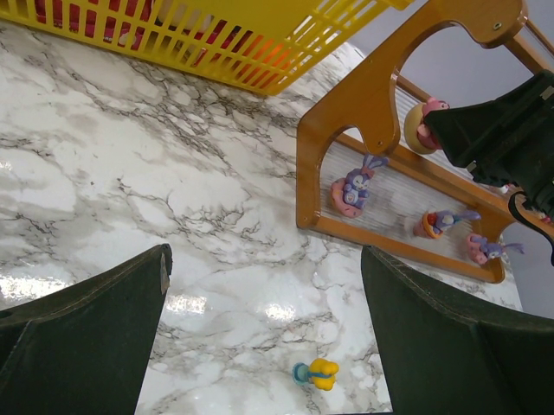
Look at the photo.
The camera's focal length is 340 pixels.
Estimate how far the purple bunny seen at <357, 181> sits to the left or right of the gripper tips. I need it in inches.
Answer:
My estimate is 4.6 in right.
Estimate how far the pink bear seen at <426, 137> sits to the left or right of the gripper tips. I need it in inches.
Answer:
My estimate is 6.7 in right.
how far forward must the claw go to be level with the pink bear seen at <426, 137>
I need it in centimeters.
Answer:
Something like 22.1 cm.
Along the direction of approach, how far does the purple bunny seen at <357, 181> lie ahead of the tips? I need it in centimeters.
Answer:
25.8 cm in the pointing direction.
